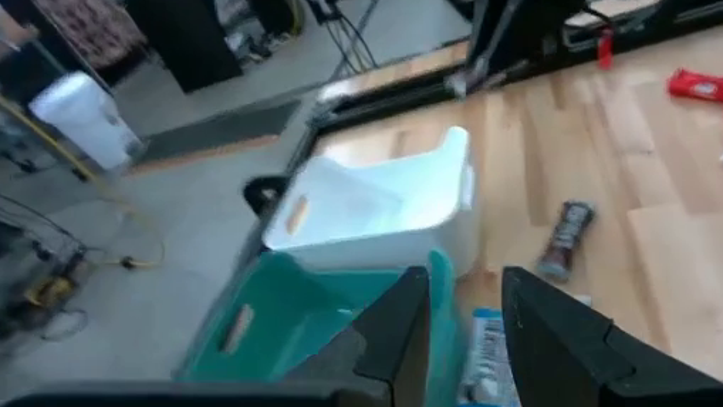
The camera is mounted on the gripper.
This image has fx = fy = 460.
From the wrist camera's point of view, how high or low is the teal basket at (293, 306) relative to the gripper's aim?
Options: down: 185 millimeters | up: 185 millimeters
down: 185 millimeters
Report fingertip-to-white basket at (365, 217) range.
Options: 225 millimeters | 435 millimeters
435 millimeters
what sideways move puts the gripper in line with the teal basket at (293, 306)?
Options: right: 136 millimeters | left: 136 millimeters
left: 136 millimeters
